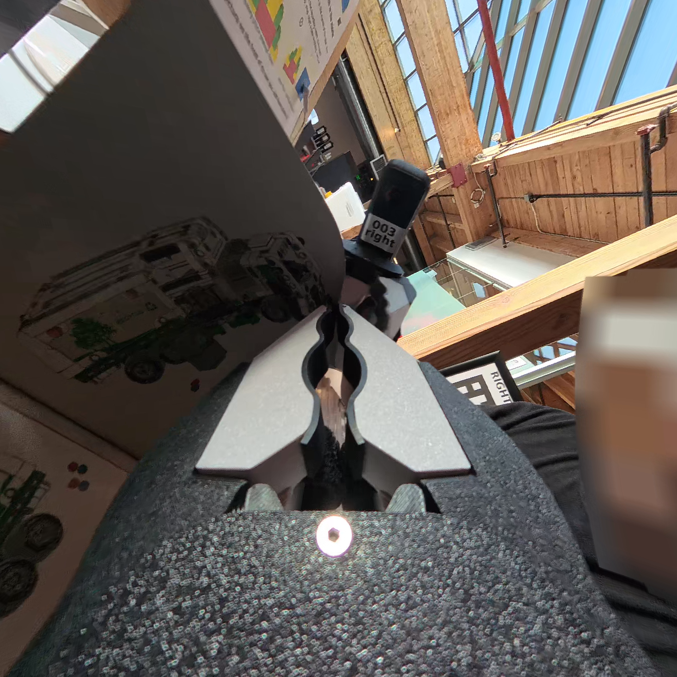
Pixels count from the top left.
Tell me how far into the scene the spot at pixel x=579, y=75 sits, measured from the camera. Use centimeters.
383.8 cm

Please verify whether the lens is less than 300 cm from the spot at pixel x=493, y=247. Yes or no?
no

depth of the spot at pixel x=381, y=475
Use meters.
0.071 m

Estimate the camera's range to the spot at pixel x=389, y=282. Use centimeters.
24.0 cm

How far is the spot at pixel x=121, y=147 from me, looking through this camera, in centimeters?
9.0 cm

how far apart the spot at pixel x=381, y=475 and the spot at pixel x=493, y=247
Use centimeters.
561.4 cm

